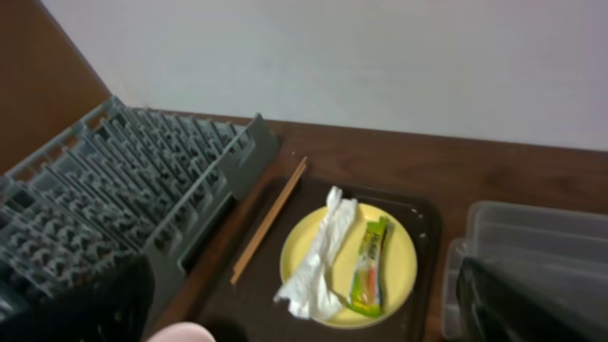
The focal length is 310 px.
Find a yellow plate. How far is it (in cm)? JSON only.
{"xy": [400, 265], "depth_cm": 41.1}
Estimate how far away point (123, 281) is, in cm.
8.0
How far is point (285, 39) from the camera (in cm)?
57.2
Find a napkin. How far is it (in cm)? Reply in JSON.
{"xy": [313, 299], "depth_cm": 38.9}
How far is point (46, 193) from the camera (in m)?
0.704
